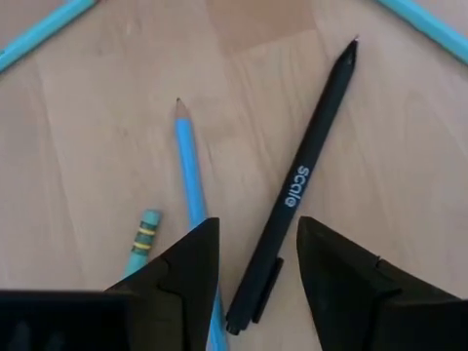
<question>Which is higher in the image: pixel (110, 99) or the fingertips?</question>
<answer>pixel (110, 99)</answer>
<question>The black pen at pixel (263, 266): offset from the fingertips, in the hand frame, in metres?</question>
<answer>0.005 meters right, 0.026 meters down and 0.017 meters forward</answer>
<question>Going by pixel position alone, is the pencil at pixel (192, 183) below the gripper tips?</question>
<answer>no</answer>
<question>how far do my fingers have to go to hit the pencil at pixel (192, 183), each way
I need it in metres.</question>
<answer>0.027 meters left, 0.003 meters up and 0.040 meters forward</answer>
